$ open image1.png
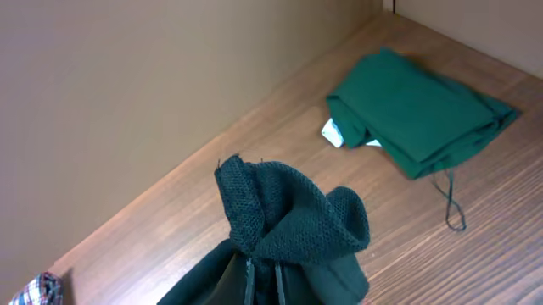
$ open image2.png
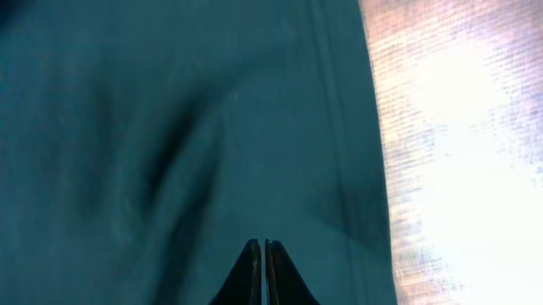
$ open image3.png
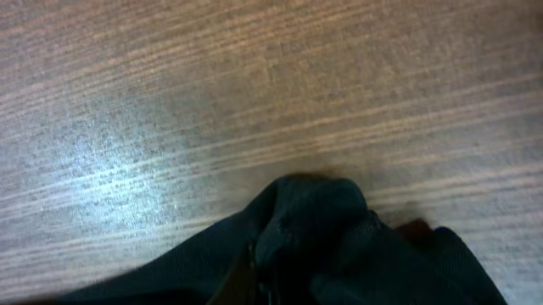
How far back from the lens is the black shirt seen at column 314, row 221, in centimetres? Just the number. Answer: 9.6
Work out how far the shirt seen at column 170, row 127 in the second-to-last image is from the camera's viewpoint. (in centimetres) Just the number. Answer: 13.0
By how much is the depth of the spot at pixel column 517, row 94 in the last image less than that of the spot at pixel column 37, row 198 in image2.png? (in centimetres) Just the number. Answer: 6.2
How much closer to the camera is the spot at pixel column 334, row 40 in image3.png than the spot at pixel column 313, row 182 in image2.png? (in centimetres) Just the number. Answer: 3.0
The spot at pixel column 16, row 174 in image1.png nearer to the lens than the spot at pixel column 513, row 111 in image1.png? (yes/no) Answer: No
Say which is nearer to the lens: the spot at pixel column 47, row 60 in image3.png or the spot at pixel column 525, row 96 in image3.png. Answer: spot at pixel column 525, row 96 in image3.png
